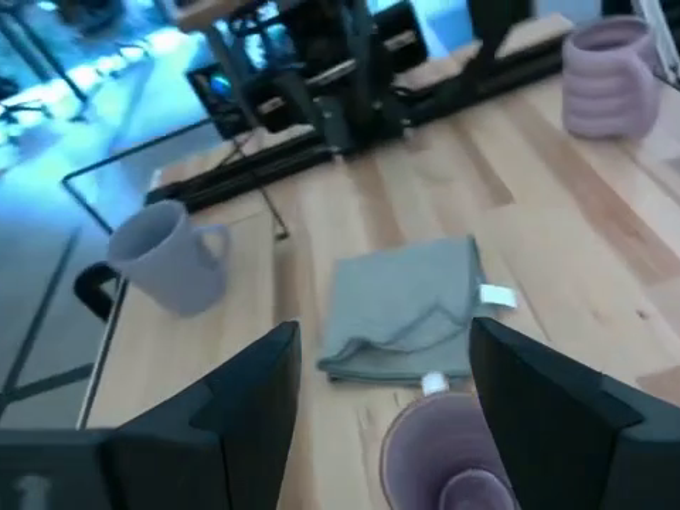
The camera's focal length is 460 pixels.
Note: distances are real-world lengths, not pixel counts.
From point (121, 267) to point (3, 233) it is 3.22 metres.
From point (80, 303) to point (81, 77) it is 2.96 metres.
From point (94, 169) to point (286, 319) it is 3.06 metres.
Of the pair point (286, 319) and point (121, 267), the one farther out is point (286, 319).
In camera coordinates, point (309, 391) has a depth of 0.44 metres.
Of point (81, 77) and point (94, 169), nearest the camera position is point (94, 169).
